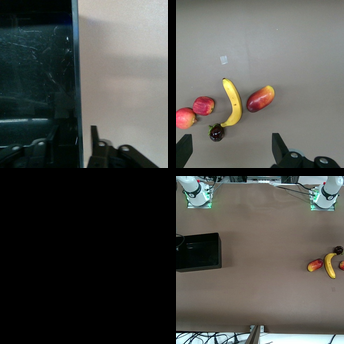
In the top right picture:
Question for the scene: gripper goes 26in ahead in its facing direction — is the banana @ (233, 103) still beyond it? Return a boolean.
False
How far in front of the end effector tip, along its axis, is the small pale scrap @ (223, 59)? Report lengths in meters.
0.370m.
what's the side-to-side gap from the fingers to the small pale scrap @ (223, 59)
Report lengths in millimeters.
60mm left.
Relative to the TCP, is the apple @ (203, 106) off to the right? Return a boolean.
False
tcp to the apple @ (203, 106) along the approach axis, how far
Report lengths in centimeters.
31.6cm.
